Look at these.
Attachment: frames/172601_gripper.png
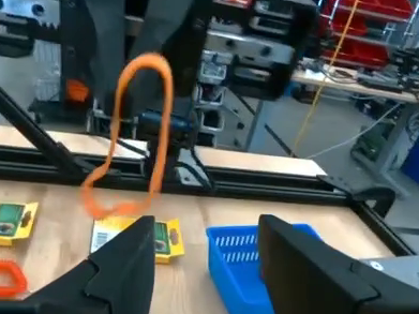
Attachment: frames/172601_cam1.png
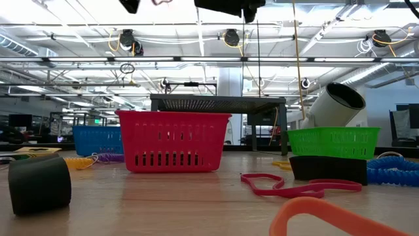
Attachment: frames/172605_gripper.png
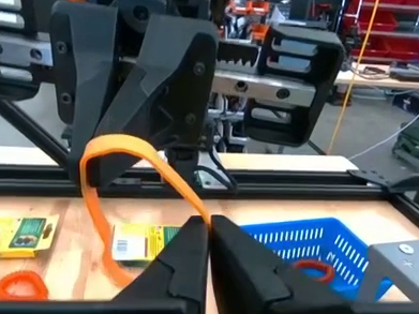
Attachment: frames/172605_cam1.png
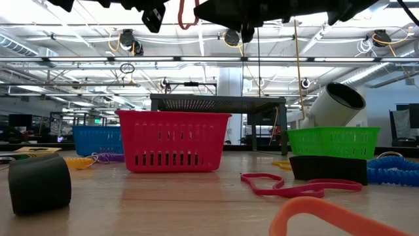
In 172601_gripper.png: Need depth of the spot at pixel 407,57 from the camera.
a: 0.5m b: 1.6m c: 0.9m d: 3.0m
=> d
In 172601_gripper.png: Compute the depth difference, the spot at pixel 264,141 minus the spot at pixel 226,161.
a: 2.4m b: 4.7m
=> a
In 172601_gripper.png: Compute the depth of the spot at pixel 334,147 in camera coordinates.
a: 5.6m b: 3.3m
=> b
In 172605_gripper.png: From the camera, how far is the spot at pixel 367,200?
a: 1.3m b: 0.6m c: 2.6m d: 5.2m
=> b
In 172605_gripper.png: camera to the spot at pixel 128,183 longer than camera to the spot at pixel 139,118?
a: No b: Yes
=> b
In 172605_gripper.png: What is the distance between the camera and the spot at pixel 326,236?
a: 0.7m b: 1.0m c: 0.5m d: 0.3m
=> c
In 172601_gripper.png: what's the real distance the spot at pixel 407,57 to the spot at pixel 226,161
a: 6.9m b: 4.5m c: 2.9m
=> c
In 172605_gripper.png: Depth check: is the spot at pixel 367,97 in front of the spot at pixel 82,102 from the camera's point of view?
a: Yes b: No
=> b
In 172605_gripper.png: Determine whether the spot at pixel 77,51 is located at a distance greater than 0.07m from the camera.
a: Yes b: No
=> a
